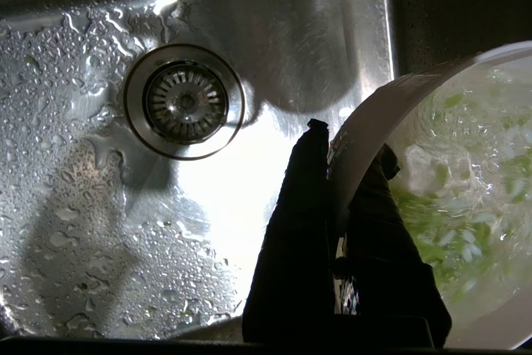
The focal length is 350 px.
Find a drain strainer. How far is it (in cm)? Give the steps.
Position in the image: (184, 91)
Endpoints: (125, 101), (243, 101)
Apparent span = 243 − 125 = 118 px
True span ≈ 11.5 cm
Distance from the camera = focal length × true span / apparent span = 350 × 11.5 / 118 = 34.1 cm
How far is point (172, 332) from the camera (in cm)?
43.0
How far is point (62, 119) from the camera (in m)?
0.326
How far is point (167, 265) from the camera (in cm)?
40.4
